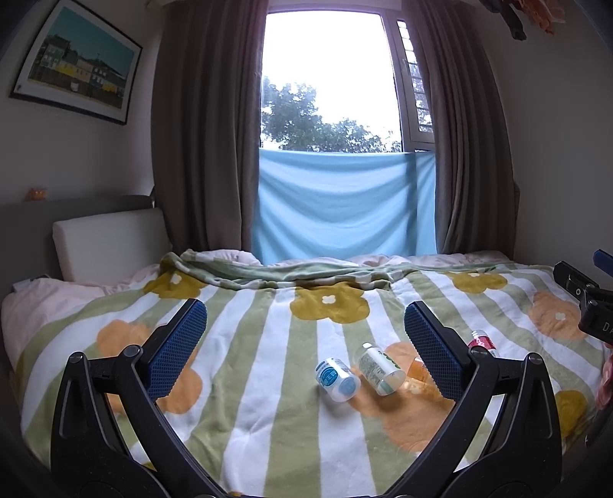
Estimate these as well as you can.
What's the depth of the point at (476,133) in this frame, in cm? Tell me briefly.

Somewhere near 104 cm.

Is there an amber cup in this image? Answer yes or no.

yes

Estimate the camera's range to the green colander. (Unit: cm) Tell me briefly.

This photo doesn't show any green colander.

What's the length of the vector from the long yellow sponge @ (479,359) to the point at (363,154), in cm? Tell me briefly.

This photo doesn't show any long yellow sponge.

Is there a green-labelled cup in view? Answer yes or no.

yes

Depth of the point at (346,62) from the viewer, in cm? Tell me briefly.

Estimated at 126 cm.

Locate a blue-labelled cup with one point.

(337,379)

